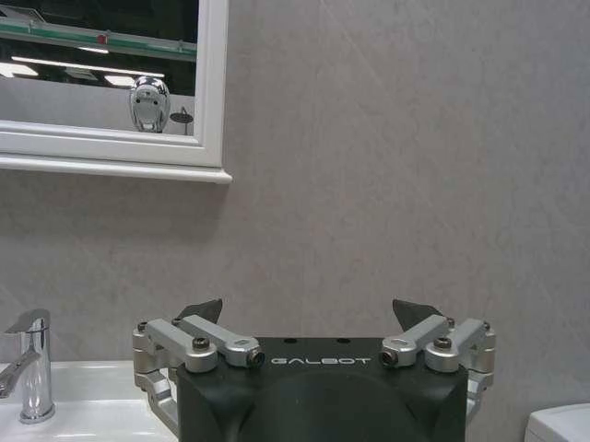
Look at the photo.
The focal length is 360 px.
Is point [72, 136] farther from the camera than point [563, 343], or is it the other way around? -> point [563, 343]
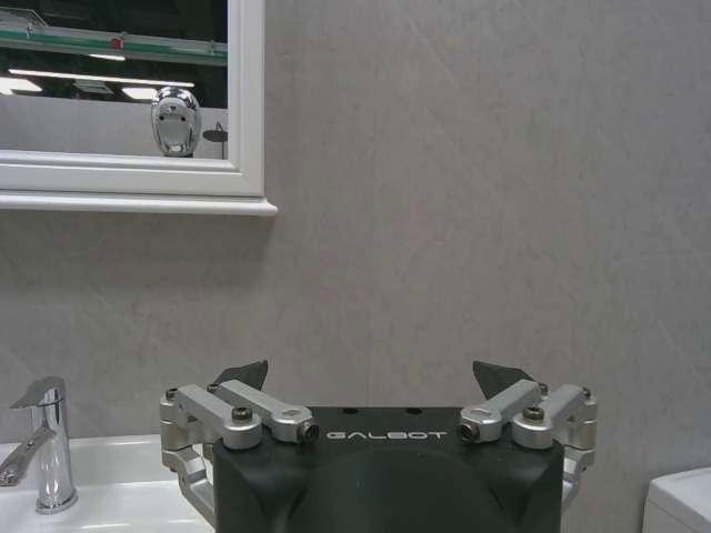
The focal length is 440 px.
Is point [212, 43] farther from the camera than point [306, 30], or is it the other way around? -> point [306, 30]
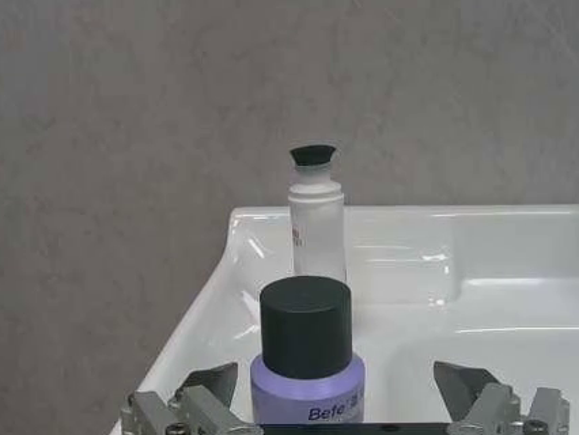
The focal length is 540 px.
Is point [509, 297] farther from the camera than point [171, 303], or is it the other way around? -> point [171, 303]
